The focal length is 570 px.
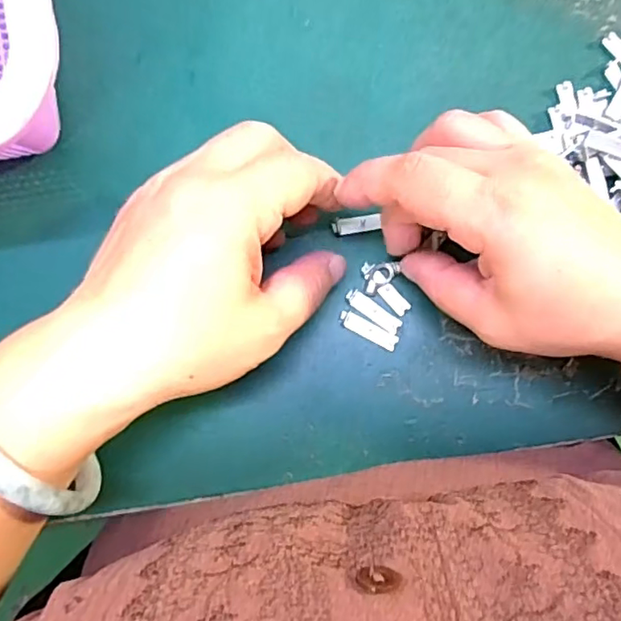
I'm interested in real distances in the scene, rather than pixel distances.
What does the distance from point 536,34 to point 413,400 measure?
0.610ft

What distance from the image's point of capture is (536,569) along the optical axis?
0.152 m

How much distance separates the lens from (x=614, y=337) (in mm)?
196

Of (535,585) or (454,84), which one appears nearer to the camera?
(535,585)

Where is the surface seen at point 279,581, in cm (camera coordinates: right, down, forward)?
(-0.8, 7.7, 15.7)

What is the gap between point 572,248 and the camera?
0.189m

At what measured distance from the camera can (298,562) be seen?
0.162 m

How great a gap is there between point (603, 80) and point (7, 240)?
0.287m

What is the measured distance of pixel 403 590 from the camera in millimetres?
150

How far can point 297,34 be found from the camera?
0.287 metres

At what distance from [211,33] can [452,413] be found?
210 millimetres

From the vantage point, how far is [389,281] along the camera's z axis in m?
0.267

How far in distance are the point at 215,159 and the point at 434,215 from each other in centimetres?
7.9

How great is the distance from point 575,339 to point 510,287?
3.2cm

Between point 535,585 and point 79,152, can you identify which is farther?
point 79,152

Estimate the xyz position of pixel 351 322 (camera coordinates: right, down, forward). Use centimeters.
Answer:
(2.0, 0.6, 26.6)

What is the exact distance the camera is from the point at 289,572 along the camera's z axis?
16.0 cm

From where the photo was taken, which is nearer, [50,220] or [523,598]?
[523,598]

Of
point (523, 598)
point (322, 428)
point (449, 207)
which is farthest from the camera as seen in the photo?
point (322, 428)

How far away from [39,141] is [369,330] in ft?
0.540

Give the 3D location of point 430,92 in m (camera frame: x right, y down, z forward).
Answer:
(0.059, -0.102, 0.281)

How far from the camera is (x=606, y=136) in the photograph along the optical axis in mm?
266

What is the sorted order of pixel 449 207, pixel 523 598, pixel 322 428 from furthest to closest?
pixel 322 428 > pixel 449 207 > pixel 523 598
